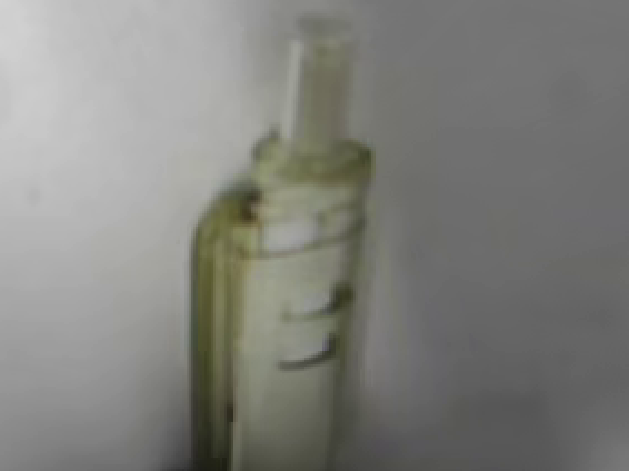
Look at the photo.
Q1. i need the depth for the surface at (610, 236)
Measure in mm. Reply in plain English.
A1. That's 106 millimetres.

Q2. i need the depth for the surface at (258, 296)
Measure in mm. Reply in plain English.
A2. About 100 millimetres from the camera.

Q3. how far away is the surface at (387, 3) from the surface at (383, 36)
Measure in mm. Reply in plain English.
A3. Just about 3 millimetres.

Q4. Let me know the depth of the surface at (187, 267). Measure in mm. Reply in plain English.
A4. Close to 104 millimetres.

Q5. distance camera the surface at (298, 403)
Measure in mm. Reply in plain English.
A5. Roughly 105 millimetres.

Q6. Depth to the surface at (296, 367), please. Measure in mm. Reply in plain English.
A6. Roughly 103 millimetres from the viewpoint.

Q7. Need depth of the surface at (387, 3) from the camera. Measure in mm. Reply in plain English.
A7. Approximately 96 millimetres.

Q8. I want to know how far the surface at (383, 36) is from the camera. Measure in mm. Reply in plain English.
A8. Looks like 97 millimetres.

